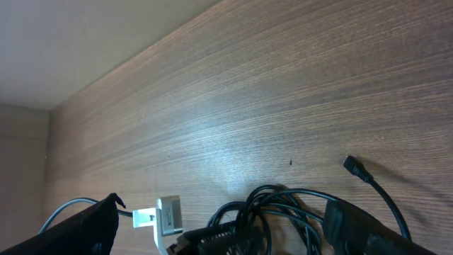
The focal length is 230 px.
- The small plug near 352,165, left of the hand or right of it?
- I'm going with right.
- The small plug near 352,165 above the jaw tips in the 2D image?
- Yes.
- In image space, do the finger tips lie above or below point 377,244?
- The finger tips appear above point 377,244 in the picture.
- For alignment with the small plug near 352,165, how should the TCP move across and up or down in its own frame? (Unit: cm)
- Move 14.5 centimetres right and 7.5 centimetres down.
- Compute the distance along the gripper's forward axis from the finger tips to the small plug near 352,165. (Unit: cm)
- Close to 14.6 centimetres.
